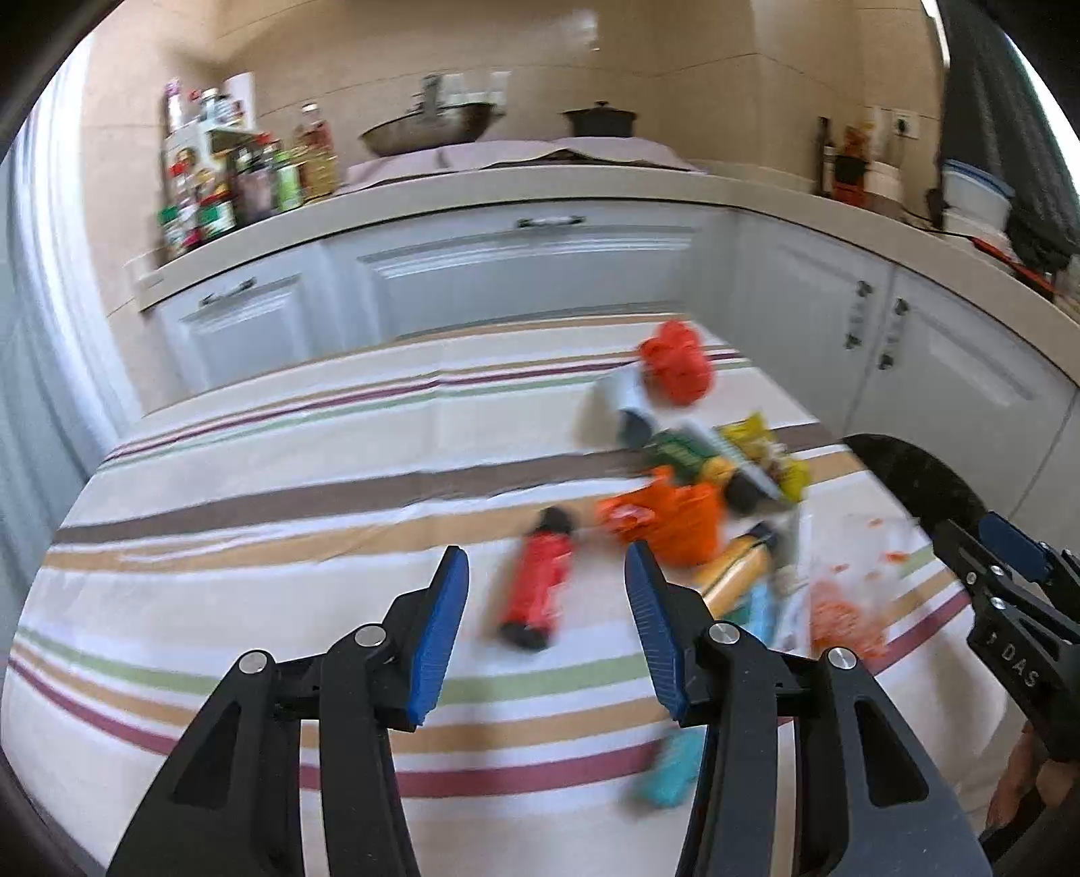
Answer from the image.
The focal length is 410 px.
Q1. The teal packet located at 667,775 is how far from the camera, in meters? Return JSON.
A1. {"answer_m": 0.107}

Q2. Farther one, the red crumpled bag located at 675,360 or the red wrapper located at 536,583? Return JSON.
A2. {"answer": "red crumpled bag"}

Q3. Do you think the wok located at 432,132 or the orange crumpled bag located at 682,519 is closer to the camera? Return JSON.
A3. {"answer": "orange crumpled bag"}

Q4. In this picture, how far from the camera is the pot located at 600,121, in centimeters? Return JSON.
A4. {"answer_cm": 74.6}

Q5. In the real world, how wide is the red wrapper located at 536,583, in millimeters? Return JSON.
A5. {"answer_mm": 24}

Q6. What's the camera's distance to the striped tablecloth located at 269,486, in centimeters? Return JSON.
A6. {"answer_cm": 25.2}

